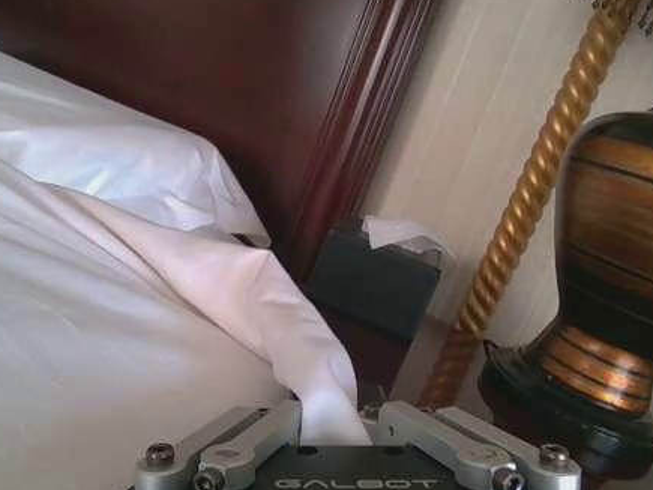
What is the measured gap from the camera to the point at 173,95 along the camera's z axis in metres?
0.954

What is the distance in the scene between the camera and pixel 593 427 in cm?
47.9

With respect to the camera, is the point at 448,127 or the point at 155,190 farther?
the point at 448,127

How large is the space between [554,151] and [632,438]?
387 mm

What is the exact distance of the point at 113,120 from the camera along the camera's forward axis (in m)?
0.687

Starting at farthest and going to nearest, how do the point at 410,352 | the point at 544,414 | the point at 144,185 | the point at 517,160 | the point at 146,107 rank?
the point at 146,107 > the point at 517,160 > the point at 144,185 > the point at 410,352 > the point at 544,414

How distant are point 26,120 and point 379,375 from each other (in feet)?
1.350

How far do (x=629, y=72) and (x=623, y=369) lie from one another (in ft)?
1.368

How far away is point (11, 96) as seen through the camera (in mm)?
629

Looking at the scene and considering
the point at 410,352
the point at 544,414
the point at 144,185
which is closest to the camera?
the point at 544,414

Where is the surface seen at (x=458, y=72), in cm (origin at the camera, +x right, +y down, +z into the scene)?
(18.4, -24.0, 83.3)

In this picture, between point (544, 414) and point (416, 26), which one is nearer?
point (544, 414)

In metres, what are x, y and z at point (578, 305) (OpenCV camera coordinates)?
(0.222, 0.054, 0.522)

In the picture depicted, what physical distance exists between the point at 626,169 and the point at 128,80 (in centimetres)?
80.2

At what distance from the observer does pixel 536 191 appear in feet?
2.490

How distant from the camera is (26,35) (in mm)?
1069

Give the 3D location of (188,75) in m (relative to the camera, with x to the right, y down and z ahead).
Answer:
(-0.222, -0.270, 0.941)

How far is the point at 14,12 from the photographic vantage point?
107.5 cm

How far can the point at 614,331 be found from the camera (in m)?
0.505

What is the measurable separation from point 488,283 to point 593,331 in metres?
0.280

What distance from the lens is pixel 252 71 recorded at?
2.933 ft

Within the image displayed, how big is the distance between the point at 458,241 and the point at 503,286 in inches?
3.76

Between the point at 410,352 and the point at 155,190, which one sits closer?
the point at 410,352
